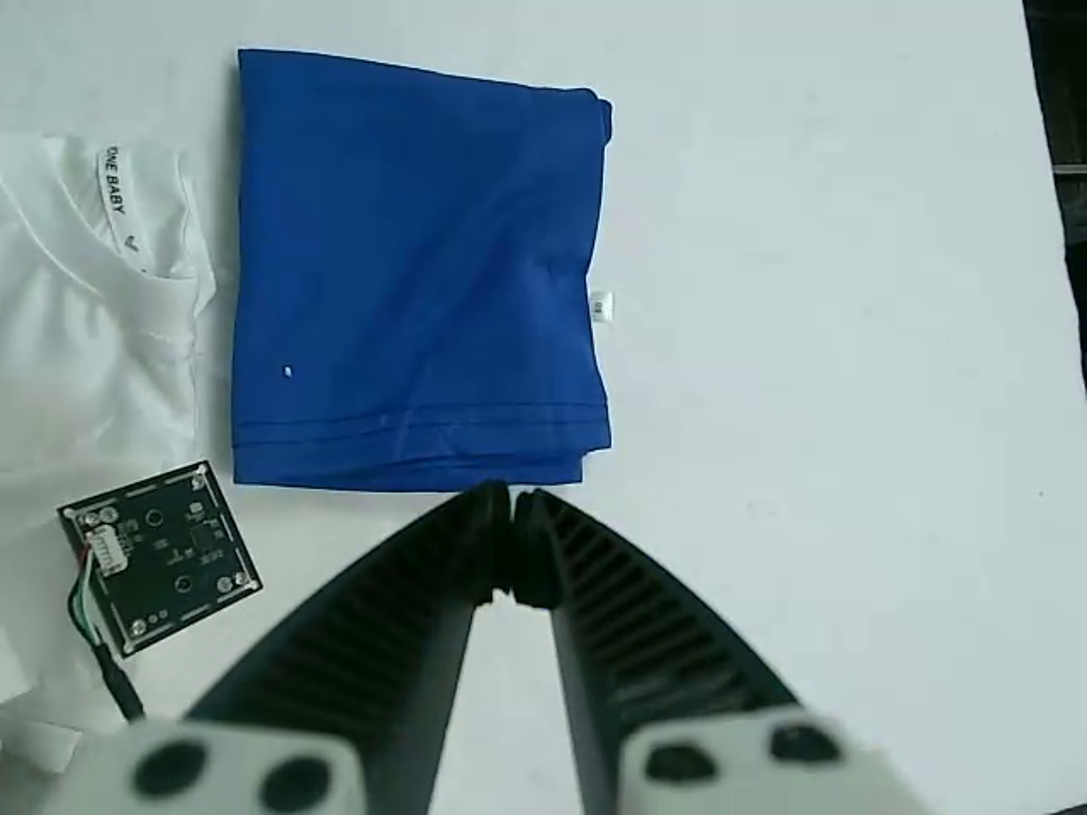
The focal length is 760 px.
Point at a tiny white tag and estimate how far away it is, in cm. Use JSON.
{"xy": [114, 170], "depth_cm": 28.4}
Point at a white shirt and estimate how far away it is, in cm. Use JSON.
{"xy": [107, 281], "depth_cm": 27.9}
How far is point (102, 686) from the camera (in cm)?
26.5
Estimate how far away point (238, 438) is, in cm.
26.7
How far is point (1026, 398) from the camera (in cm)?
40.8
